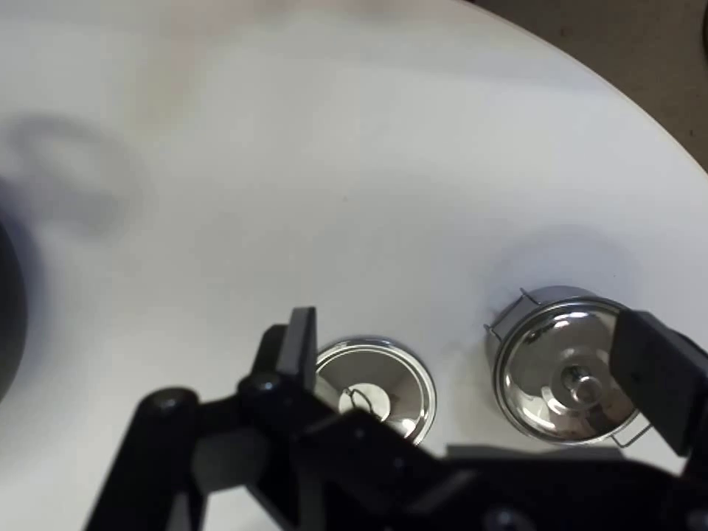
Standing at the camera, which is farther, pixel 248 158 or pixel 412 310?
pixel 412 310

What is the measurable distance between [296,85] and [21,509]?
37.8cm

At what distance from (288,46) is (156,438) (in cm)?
27.0

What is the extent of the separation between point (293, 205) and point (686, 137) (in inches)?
40.32

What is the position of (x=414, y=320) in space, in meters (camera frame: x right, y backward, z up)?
(0.041, -0.365, -0.037)

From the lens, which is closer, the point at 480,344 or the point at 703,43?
the point at 480,344

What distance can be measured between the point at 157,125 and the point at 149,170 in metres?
0.029

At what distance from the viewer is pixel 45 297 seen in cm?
36.3

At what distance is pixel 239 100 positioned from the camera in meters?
0.325

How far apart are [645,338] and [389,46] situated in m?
0.233

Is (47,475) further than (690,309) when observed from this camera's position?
Yes

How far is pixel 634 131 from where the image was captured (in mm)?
325

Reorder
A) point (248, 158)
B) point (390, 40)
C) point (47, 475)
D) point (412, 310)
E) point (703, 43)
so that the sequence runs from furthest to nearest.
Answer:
point (703, 43) → point (47, 475) → point (412, 310) → point (248, 158) → point (390, 40)

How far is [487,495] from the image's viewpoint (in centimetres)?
7.6

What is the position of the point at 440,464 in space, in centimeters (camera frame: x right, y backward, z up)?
(1.4, -8.6, -3.2)

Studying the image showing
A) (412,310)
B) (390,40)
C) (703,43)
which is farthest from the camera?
(703,43)

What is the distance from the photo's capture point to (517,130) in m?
0.327

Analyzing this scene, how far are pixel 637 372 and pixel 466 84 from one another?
0.221m

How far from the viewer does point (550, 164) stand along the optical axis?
332 mm

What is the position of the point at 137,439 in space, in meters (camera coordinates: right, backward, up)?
(-0.038, -0.097, -0.031)

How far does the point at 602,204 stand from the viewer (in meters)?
0.338

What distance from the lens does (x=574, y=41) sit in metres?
1.017

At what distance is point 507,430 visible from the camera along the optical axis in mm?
389
